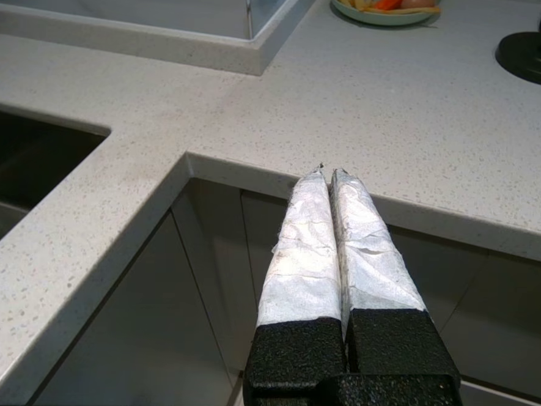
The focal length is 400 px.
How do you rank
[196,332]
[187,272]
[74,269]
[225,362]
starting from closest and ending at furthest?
[74,269] → [187,272] → [196,332] → [225,362]

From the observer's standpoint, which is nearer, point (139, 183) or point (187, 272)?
point (139, 183)

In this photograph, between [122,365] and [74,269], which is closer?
[74,269]

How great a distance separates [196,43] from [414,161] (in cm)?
34.7

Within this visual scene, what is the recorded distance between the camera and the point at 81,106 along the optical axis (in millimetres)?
538

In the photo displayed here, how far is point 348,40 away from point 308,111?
212 mm

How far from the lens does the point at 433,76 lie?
554 mm

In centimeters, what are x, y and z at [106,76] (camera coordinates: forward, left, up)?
(58.7, 23.6, 18.2)

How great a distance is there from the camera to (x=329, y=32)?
2.172 ft

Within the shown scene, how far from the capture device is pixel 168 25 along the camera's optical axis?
58.2 centimetres

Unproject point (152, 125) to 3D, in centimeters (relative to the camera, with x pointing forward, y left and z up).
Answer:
(50.3, 14.5, 9.7)

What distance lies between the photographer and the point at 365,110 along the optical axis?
0.51 meters

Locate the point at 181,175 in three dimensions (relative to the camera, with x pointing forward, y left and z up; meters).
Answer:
(0.469, 0.102, 0.032)

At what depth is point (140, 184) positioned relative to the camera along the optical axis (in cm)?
43.3

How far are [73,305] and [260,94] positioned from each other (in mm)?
338

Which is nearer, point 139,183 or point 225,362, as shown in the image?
point 139,183

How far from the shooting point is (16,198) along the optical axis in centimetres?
73.3

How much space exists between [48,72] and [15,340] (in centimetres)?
43.0

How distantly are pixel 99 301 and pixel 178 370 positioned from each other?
11.77 inches

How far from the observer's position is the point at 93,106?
0.54 metres

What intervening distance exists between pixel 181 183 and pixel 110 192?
78 mm

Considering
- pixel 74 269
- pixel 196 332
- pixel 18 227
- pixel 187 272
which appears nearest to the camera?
pixel 74 269

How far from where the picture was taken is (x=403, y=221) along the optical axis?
413mm
